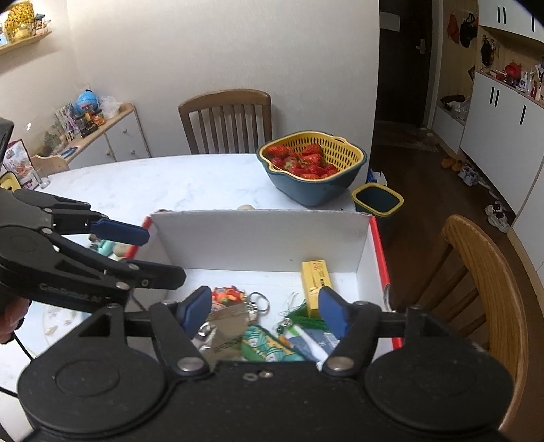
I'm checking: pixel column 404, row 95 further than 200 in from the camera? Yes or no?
no
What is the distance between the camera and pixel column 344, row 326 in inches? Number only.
4
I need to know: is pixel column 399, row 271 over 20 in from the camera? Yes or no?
yes
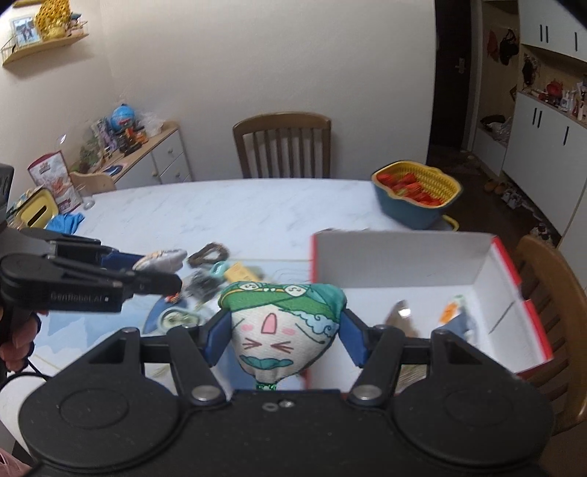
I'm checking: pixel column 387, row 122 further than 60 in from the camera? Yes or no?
no
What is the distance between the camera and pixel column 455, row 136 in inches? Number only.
98
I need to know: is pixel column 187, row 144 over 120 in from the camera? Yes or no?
no
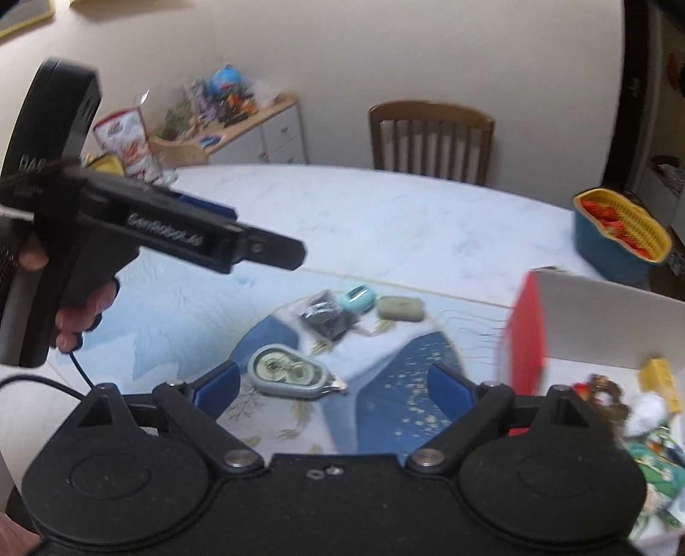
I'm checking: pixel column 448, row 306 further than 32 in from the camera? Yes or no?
no
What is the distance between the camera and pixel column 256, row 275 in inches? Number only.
17
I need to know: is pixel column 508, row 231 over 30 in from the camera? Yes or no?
no
